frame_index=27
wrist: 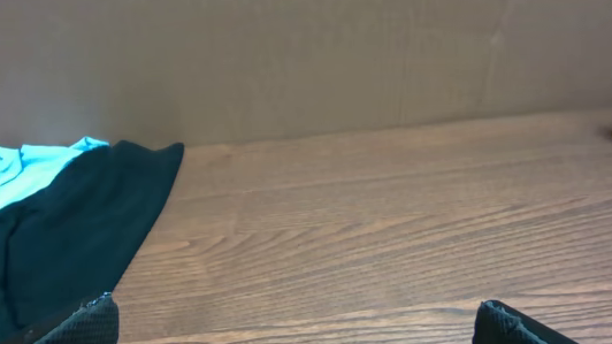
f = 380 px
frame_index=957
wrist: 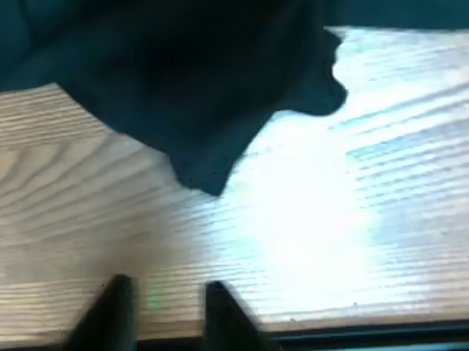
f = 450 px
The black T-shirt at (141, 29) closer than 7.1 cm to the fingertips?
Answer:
nope
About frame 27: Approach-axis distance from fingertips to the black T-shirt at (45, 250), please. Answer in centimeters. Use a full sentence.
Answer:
Along the gripper's pointing direction, the black T-shirt at (45, 250) lies ahead of the fingertips by 22.9 cm.
